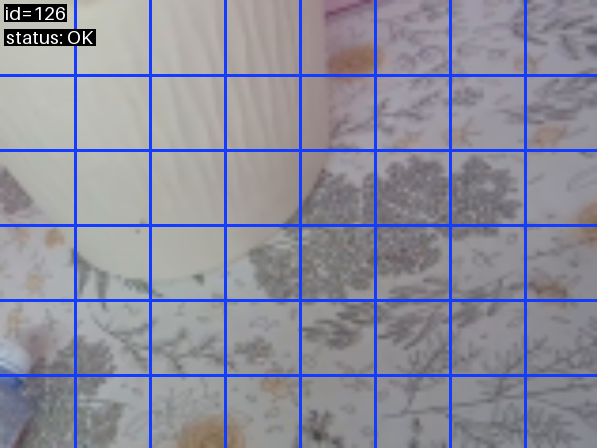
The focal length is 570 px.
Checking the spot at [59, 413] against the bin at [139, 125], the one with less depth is the bin at [139, 125].
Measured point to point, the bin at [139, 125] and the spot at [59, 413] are 193 mm apart.
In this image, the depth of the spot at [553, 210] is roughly 395 mm.
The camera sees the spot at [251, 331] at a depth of 371 mm.
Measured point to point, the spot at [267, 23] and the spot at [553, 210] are 194 mm apart.
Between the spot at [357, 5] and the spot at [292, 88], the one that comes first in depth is the spot at [292, 88].
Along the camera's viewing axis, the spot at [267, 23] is 306 mm out.
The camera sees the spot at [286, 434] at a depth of 329 mm.
